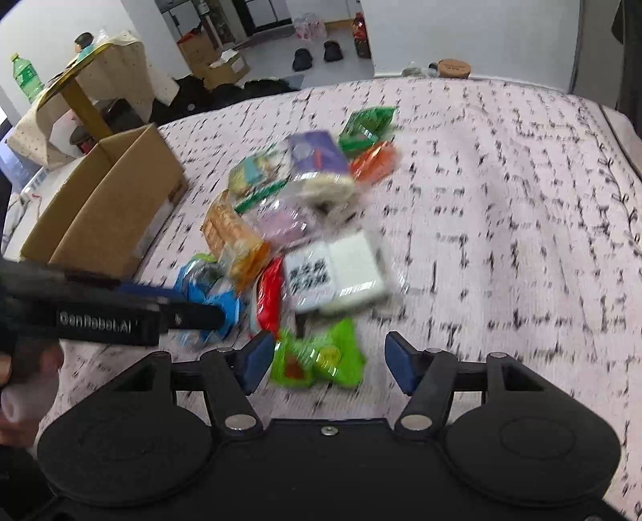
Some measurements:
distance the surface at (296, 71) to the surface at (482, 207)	68.0 inches.
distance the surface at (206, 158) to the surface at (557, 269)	16.0 inches.
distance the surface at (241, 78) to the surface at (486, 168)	79.2 inches.
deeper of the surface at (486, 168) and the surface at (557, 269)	The surface at (486, 168).
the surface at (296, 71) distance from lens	59.0 inches.
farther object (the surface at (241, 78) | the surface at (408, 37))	The surface at (241, 78).
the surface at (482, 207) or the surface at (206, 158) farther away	The surface at (206, 158).
